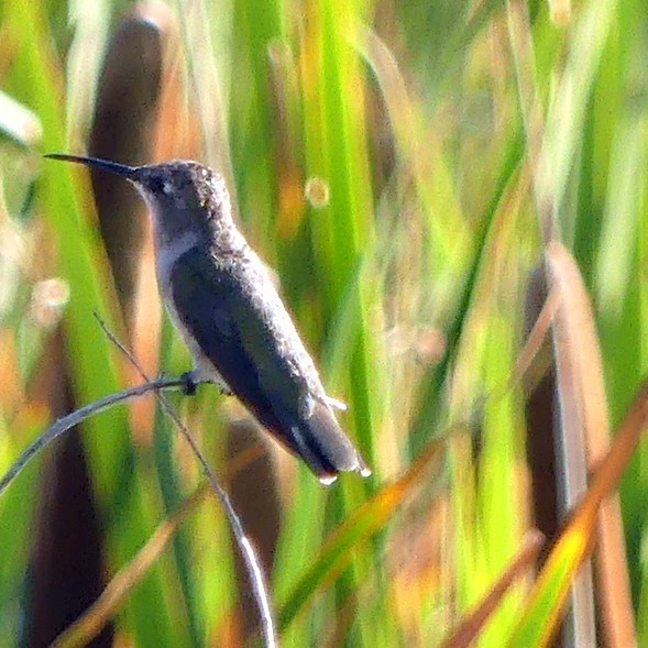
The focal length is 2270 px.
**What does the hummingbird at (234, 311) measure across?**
2.4 centimetres

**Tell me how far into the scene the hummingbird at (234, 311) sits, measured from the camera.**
53.0 centimetres

